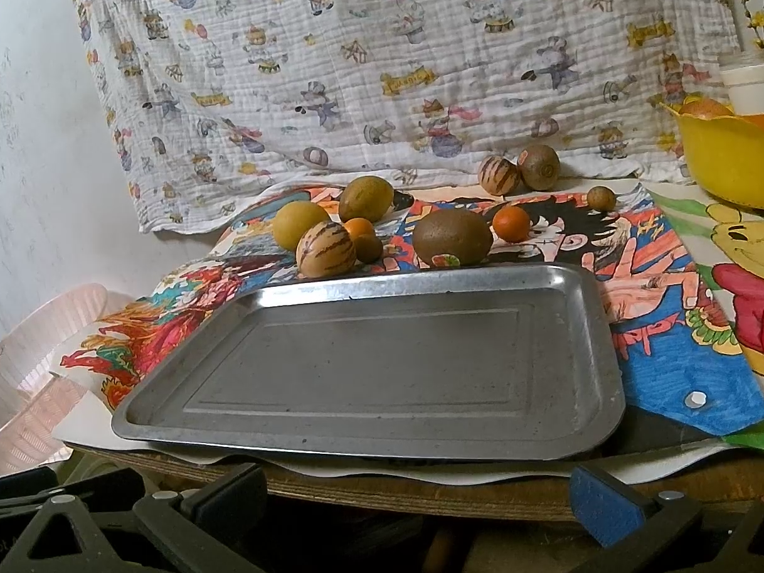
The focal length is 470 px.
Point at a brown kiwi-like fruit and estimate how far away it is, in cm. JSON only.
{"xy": [451, 238], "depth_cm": 35.3}
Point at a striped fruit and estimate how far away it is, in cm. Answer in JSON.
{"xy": [326, 249], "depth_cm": 38.6}
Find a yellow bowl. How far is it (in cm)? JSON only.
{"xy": [758, 158], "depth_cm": 32.7}
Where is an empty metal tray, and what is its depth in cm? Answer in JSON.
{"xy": [387, 362], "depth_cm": 29.1}
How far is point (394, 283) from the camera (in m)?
0.369
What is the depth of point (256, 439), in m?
0.226
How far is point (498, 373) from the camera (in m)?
0.259
